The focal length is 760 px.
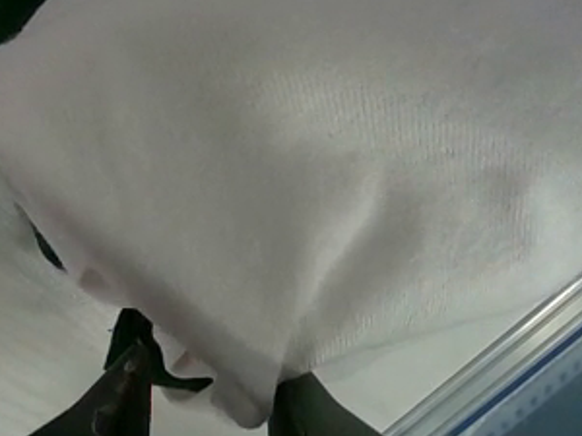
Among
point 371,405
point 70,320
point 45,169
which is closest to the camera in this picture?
point 45,169

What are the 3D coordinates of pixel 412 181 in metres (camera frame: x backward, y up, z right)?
(-0.111, 0.005, 0.017)

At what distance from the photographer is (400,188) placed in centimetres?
11.1

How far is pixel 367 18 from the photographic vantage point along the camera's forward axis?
0.11 m

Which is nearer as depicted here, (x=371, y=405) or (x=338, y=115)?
(x=338, y=115)

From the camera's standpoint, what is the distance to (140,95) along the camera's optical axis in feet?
0.33

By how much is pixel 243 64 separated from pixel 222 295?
3.2 centimetres

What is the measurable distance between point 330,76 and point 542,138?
0.111 ft

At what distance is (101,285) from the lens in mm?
107

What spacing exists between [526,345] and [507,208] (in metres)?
0.31

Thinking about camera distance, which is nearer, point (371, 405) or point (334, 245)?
point (334, 245)

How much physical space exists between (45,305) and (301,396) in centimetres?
9.2

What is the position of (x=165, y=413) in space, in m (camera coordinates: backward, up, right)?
(-0.246, -0.065, -0.042)

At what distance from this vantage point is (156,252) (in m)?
0.10

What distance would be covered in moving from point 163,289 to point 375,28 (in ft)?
0.15

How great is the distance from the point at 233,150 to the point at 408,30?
0.03 m

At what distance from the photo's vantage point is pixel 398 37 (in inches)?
4.22

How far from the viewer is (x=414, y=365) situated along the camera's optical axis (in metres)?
0.34

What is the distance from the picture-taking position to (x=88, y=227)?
0.10m

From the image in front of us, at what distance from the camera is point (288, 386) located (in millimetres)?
117

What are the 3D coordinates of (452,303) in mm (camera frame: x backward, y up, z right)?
(-122, -14, 25)

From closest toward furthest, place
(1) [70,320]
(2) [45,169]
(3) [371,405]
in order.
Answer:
1. (2) [45,169]
2. (1) [70,320]
3. (3) [371,405]
